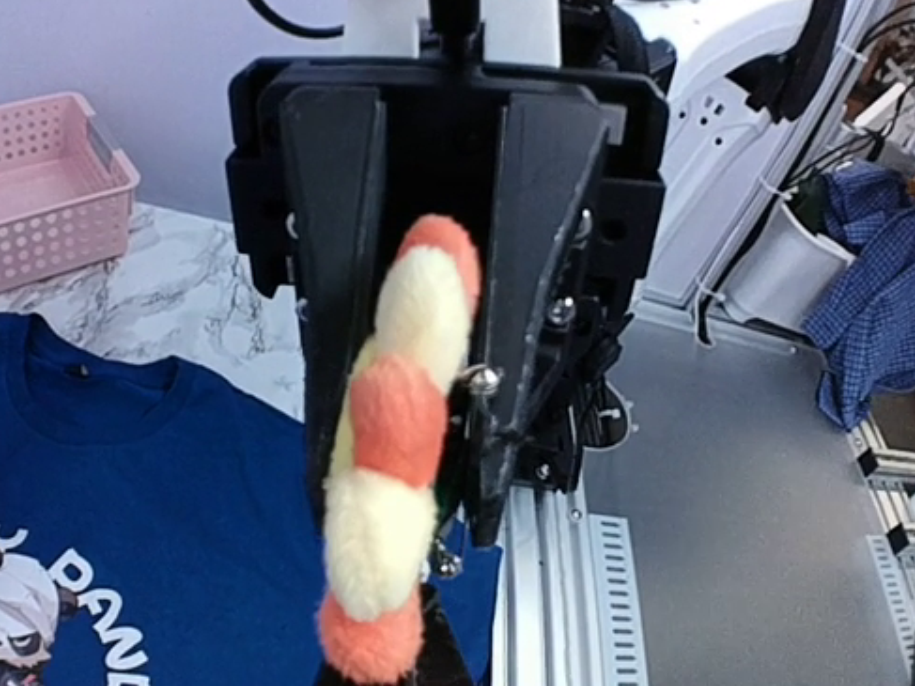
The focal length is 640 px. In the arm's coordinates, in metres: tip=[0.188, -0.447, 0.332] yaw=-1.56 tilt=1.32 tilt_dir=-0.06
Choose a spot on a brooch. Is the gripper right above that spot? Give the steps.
Brooch: pixel (395, 442)
Spot straight below the gripper: below the image
Gap right in the image ~ -0.012 m
Gap up in the image ~ 0.000 m
Image right, in the arm's axes = (cos(yaw), sin(yaw)) = (cos(-1.56), sin(-1.56)) = (0.011, -1.000)
Image up, in the arm's axes = (-sin(yaw), cos(yaw)) = (1.000, 0.011)
Move = gap right * image right + gap up * image up = -0.012 * (0.011, -1.000) + 0.000 * (1.000, 0.011) = (0.000, 0.012) m
Goal = tip + move = (0.188, -0.447) + (0.000, 0.012) = (0.188, -0.435) m
Distance to move = sqrt(0.000**2 + 0.012**2) = 0.012 m
Lined up (within 0.02 m)? 0.012 < 0.02, so yes
